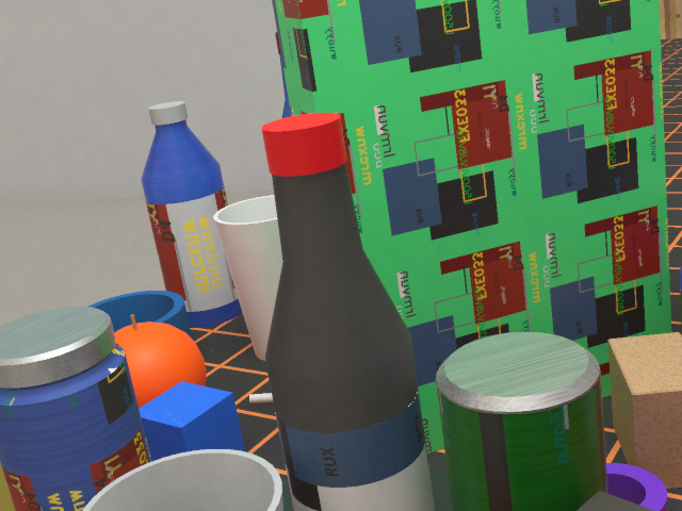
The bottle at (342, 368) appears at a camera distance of 346mm.
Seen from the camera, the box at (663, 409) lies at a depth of 461mm.
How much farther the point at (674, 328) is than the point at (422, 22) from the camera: 179mm.
